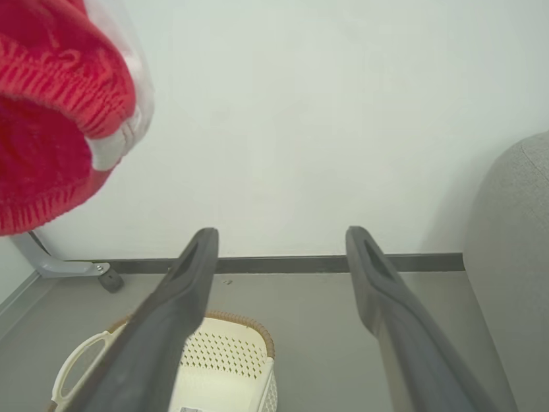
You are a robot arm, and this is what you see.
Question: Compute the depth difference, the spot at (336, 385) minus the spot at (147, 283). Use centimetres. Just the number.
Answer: -34.3

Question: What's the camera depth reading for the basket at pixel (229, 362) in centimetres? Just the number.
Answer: 56.9

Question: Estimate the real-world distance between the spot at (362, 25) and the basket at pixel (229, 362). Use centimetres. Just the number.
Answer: 58.8

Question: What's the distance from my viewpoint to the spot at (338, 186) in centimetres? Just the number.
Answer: 62.8

